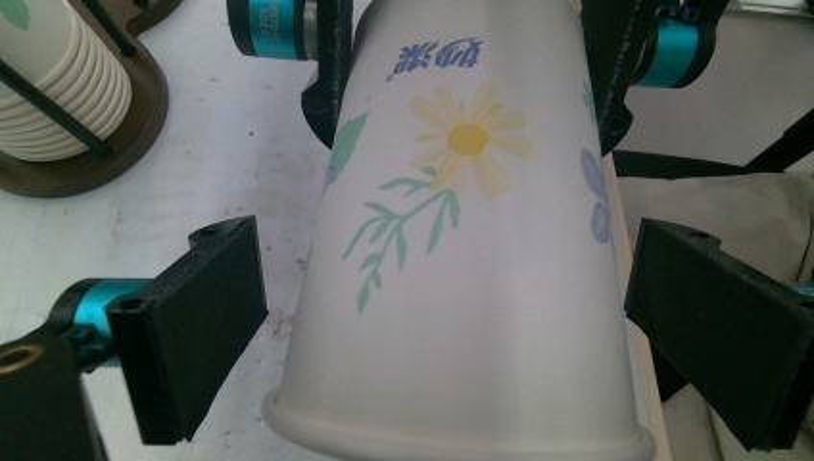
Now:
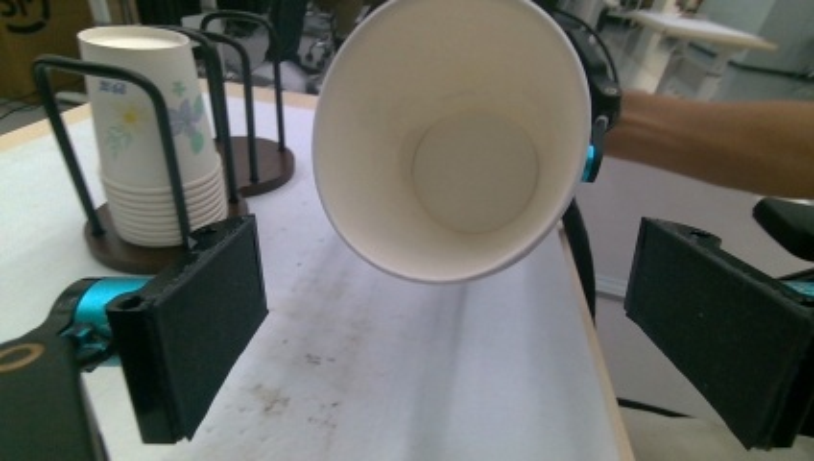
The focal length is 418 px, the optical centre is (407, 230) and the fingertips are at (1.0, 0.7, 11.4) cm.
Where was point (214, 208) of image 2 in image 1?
[106, 88]
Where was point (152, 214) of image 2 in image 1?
[26, 129]
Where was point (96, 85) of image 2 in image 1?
out of view
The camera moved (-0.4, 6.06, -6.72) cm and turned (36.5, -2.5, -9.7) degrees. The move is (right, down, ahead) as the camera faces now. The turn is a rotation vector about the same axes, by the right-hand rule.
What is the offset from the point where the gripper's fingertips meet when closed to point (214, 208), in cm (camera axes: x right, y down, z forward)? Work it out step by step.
In image 1: (106, 88)
Lens distortion: small
Without the rotation = (106, 88) rotated by (-36.5, 2.5, 9.7) degrees = (148, 317)
Shift in y = 317 - 208 = 109 px
Pixels from centre = 317 - 230 = 87 px
Depth = (focal length * move down - pixels from centre * move ahead) / shift = (418 * 6.06 - 87 * (-6.72)) / 109 = (2533.08 - (-584.64)) / 109 = 3117.72 / 109 = 28.6 cm
Right of the camera = (x - centre x) * depth / focal length = (214 - 407) * 28.6 / 418 = -13.2 cm
Down from the camera = (y - centre y) * depth / focal length = (208 - 230) * 28.6 / 418 = -1.5 cm
Offset = (right, down, depth) - fingertips = (-13.2, -1.5, 28.6) - (1.0, 0.7, 11.4) = (-14.2, -2.2, 17.2) cm
Between the fingers? no
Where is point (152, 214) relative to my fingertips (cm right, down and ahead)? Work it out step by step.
In image 1: (26, 129)
Lens distortion: small
Without the rotation = (26, 129) rotated by (-36.5, 2.5, 9.7) degrees = (55, 341)
Shift in y = 341 - 214 = 127 px
Pixels from centre = 341 - 230 = 111 px
Depth = (focal length * move down - pixels from centre * move ahead) / shift = (418 * 6.06 - 111 * (-6.72)) / 127 = (2533.08 - (-745.92)) / 127 = 3279 / 127 = 25.8 cm
Right of the camera: about -15.9 cm
Down from the camera: about -1.0 cm
Offset = (right, down, depth) - fingertips = (-15.9, -1.0, 25.8) - (1.0, 0.7, 11.4) = (-16.9, -1.7, 14.4) cm
Between the fingers? no
